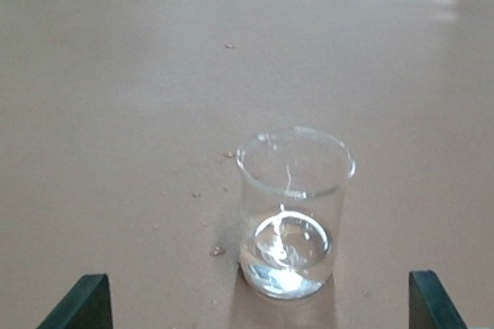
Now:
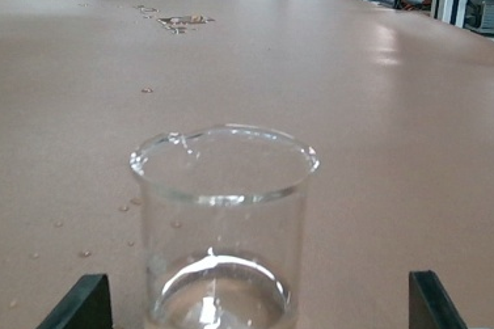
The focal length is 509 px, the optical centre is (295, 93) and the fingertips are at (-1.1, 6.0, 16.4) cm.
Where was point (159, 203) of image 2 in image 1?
[252, 187]
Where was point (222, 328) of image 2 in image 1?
[287, 259]
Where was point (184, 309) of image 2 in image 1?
[264, 244]
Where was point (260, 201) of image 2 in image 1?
[315, 197]
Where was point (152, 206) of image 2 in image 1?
[248, 187]
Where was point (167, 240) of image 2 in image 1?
[256, 205]
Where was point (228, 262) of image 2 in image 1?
[293, 216]
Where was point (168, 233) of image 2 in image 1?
[257, 201]
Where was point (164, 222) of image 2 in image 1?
[255, 196]
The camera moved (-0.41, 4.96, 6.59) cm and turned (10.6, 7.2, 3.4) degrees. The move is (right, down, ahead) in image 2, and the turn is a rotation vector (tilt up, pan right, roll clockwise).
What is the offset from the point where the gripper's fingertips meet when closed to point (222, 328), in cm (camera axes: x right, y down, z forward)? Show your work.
Same point in image 1: (287, 259)
Lens distortion: small
Corrected for the turn = (287, 259) rotated by (-10.6, -7.2, -3.4) degrees = (233, 376)
Parallax in y = 376 − 328 = 48 px
Pixels from centre = 376 − 93 = 283 px
Depth = (focal length × move down − pixels from centre × move ahead) / parallax = (509 × 4.96 − 283 × 6.59) / 48 = (2524.64 − 1864.97) / 48 = 659.67 / 48 = 13.7 cm
Right of the camera = (x − centre x) × depth / focal length = (222 − 295) × 13.7 / 509 = -2.0 cm
Down from the camera = (y − centre y) × depth / focal length = (328 − 93) × 13.7 / 509 = 6.3 cm
Offset = (right, down, depth) − fingertips = (-2.0, 6.3, 13.7) − (-1.1, 6.0, 16.4) = (-0.9, 0.3, -2.7) cm
Would the fingertips close on that exact spot? maybe
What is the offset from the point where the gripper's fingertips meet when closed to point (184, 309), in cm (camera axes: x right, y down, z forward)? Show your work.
Same point in image 1: (264, 244)
Lens distortion: small
Corrected for the turn = (264, 244) rotated by (-10.6, -7.2, -3.4) degrees = (207, 361)
Parallax in y = 361 − 309 = 52 px
Pixels from centre = 361 − 93 = 268 px
Depth = (focal length × move down − pixels from centre × move ahead) / parallax = (509 × 4.96 − 268 × 6.59) / 52 = (2524.64 − 1766.12) / 52 = 758.52 / 52 = 14.6 cm
Right of the camera = (x − centre x) × depth / focal length = (184 − 295) × 14.6 / 509 = -3.2 cm
Down from the camera = (y − centre y) × depth / focal length = (309 − 93) × 14.6 / 509 = 6.2 cm
Offset = (right, down, depth) − fingertips = (-3.2, 6.2, 14.6) − (-1.1, 6.0, 16.4) = (-2.1, 0.2, -1.8) cm
Would the fingertips close on that exact spot? maybe
